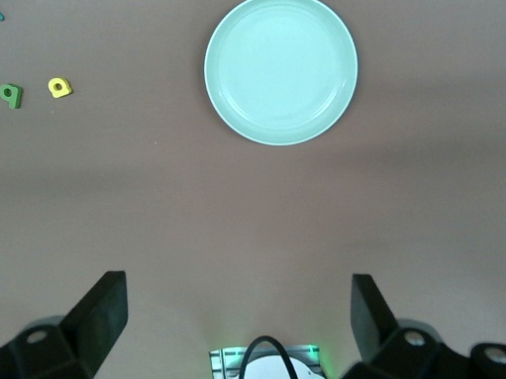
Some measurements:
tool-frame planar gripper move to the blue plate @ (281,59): right by 0.033 m / up by 0.129 m
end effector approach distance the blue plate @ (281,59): 0.364 m
